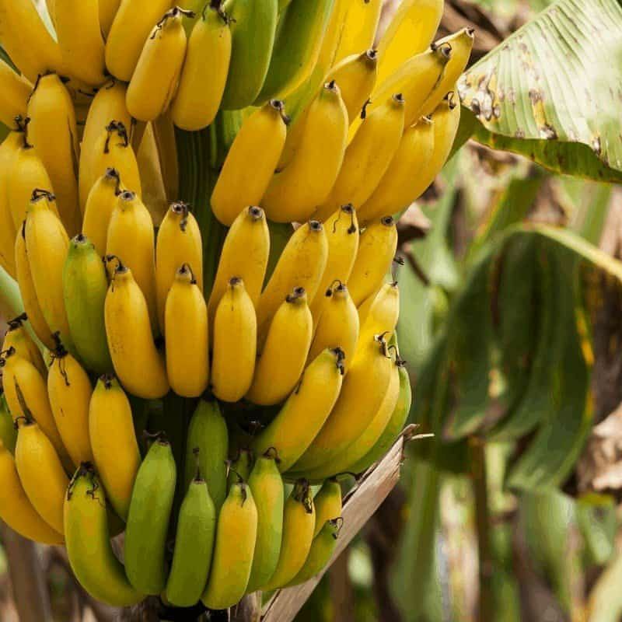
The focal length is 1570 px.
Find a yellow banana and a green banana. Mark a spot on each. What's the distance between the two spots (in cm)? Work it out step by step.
Yellow banana: at (56, 145), depth ≈ 124.1 cm
Green banana: at (151, 519), depth ≈ 119.3 cm
Difference across the image ≈ 30.0 cm
Depth difference = 124.1 − 119.3 = 4.8 cm
Distance = √(difference across the image² + depth difference²) = √(30.0² + 4.8²) = 30.4 cm
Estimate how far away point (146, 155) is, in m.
1.282
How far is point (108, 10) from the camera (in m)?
1.242
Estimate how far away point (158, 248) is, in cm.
119.0
